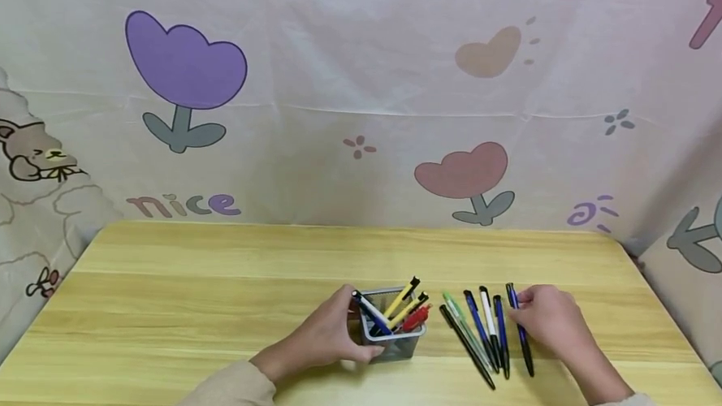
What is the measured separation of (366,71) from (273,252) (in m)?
0.394

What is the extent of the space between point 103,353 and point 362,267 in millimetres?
409

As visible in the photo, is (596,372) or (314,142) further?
(314,142)

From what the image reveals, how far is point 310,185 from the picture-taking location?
0.645 metres

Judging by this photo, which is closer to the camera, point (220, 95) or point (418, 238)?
point (220, 95)

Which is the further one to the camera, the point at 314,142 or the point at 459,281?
the point at 459,281

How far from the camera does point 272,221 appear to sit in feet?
2.377

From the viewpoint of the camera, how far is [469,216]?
2.401 ft

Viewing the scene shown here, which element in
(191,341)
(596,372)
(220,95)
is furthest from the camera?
(191,341)

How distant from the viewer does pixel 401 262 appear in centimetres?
68.3

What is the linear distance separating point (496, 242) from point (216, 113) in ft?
1.834

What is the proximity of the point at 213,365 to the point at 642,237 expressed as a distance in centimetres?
77.4

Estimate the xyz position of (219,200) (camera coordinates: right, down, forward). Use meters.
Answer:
(-0.258, -0.004, 0.678)

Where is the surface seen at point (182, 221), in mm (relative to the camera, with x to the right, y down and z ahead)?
(-348, 40, 724)

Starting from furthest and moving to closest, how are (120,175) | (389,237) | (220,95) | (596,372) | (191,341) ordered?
(389,237), (120,175), (191,341), (220,95), (596,372)

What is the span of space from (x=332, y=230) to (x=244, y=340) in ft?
0.897

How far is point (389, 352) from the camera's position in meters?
0.547

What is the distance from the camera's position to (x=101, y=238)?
0.680 metres

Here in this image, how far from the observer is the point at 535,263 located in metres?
0.699

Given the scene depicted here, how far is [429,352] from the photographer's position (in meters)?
0.563

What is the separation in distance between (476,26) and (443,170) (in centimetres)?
25.0

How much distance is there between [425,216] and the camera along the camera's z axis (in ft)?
2.367

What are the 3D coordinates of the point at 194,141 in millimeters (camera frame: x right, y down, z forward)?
(-253, -105, 561)
